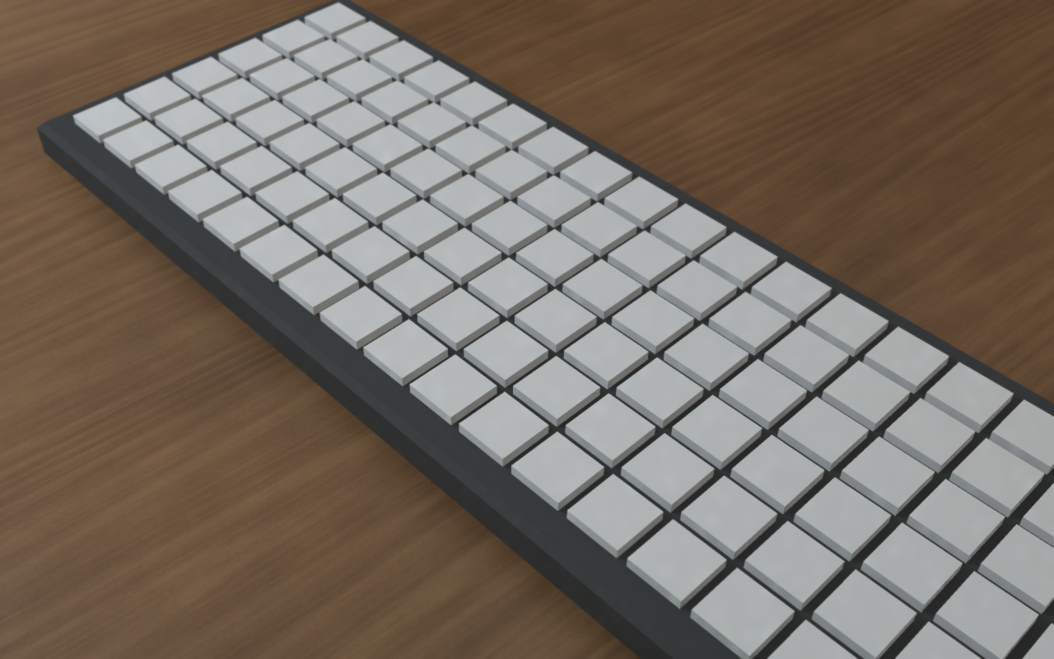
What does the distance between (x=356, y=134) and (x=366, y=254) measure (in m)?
0.06

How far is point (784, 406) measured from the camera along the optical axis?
0.31 metres

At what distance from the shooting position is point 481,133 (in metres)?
0.40

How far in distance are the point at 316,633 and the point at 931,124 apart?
28.7cm

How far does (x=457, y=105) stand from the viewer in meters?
0.41

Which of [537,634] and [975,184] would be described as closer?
[537,634]

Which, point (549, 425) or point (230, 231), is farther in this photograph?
point (230, 231)

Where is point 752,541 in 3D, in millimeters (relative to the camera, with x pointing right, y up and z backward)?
(53, -49, -283)

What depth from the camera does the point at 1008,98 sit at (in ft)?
1.47

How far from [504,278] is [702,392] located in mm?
67

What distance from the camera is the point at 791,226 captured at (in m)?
0.39

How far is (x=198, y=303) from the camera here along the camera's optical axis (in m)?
0.36

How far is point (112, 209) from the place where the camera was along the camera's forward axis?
0.39 m

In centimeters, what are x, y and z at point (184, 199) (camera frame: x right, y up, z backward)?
(-10.5, 4.0, -37.0)

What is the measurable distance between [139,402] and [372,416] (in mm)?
67

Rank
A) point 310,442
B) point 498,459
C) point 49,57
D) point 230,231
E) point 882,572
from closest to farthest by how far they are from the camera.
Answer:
point 882,572 → point 498,459 → point 310,442 → point 230,231 → point 49,57

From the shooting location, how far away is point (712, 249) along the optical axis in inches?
14.04
